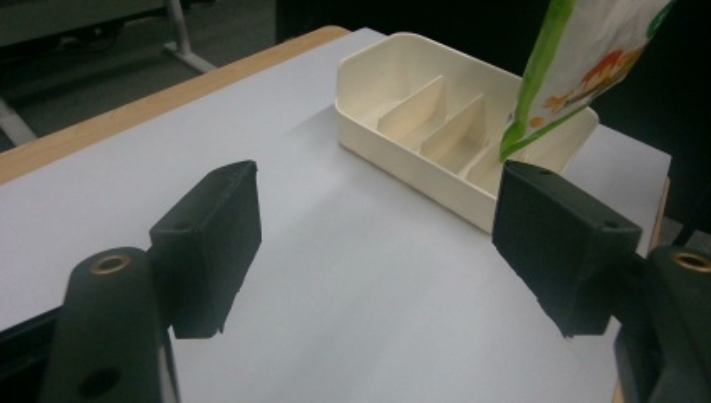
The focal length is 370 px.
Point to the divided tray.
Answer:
[436,126]

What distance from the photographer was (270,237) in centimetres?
32.3

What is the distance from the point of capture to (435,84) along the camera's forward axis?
16.63 inches

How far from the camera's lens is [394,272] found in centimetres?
31.0

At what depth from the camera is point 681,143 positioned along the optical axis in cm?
73.3

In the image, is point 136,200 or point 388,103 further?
point 388,103

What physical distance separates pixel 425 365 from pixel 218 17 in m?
2.469

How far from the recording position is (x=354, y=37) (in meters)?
0.627

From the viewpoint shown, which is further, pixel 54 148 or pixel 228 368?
pixel 54 148

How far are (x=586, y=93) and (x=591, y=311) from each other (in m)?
0.257

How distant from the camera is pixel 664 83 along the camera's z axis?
27.55 inches

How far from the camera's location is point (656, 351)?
64mm

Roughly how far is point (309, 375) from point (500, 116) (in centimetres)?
33.1

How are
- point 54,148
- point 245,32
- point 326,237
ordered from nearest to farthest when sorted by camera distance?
point 326,237, point 54,148, point 245,32

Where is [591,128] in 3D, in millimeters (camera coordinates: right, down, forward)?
(229, -71, 352)

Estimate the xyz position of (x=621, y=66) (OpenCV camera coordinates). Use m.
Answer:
(0.202, -0.103, 0.274)

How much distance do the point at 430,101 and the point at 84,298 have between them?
16.50 inches

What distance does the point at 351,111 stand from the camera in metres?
0.417
